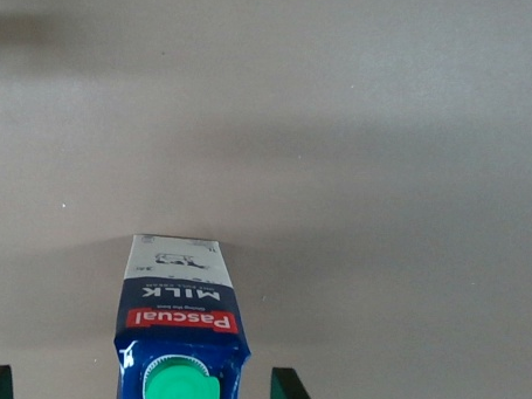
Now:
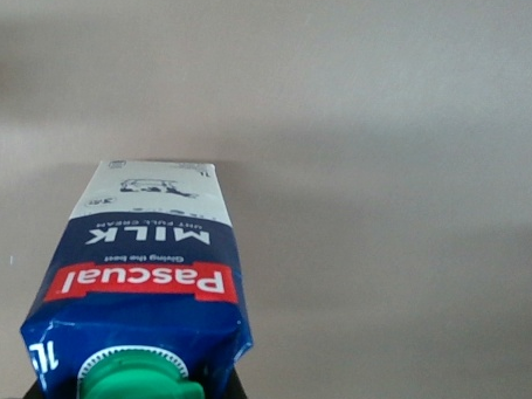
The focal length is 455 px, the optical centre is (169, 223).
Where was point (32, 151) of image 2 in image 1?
[88, 101]
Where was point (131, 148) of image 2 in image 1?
[181, 101]
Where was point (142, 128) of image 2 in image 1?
[192, 82]
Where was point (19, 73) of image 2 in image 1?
[79, 25]
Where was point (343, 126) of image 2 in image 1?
[383, 87]
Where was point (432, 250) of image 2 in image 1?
[460, 211]
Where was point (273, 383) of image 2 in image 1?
[302, 332]
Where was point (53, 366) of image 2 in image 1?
moved
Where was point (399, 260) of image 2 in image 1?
[429, 218]
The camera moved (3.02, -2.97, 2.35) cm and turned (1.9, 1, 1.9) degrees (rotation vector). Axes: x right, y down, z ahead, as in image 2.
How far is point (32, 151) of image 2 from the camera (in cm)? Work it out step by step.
Same point in image 1: (88, 101)
Lens distortion: small
Corrected for the turn = (88, 101) rotated by (-1.9, -1, -1.9) degrees = (77, 120)
Shift in x = 77 - 32 = 45 px
Pixels from centre = 77 - 169 = -92 px
Depth = (focal length * move right - pixels from centre * move ahead) / shift = (455 * 3.02 - (-92) * 2.35) / 45 = (1374.1 - (-216.2)) / 45 = 1590.3 / 45 = 35.3 cm
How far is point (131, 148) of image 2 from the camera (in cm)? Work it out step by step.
Same point in image 1: (181, 101)
Lens distortion: small
Corrected for the turn = (181, 101) rotated by (-1.9, -1, -1.9) degrees = (169, 117)
Shift in x = 169 - 131 = 38 px
Pixels from centre = 169 - 169 = 0 px
Depth = (focal length * move right - pixels from centre * move ahead) / shift = (455 * 3.02 - 0 * 2.35) / 38 = (1374.1 - 0) / 38 = 1374.1 / 38 = 36.2 cm
